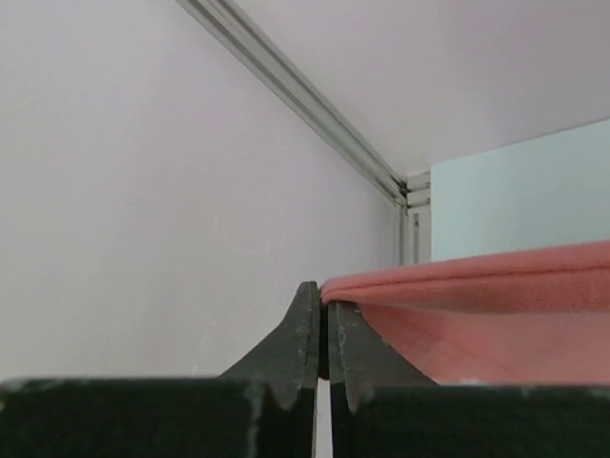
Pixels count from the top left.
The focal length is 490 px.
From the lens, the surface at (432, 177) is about 30 inches away.
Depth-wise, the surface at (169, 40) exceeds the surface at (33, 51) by 4 inches.
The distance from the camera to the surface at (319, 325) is 4 inches.
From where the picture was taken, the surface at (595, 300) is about 4 inches away.
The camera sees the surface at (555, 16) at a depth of 19 inches.
